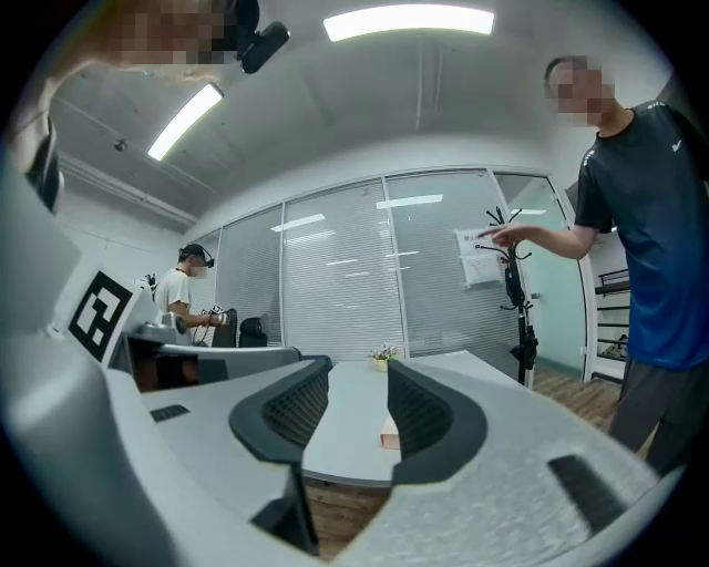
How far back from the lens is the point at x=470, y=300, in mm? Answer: Approximately 1137 millimeters.
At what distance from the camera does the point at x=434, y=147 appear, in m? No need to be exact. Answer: Roughly 1.40 meters from the viewpoint.
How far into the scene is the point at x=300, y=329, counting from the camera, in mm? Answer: 1407 millimeters or so.
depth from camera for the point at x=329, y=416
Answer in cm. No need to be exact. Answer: 53 centimeters, roughly.
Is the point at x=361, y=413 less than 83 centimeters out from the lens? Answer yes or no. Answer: yes
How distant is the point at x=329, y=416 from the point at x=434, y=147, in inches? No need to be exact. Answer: Close to 90 inches.
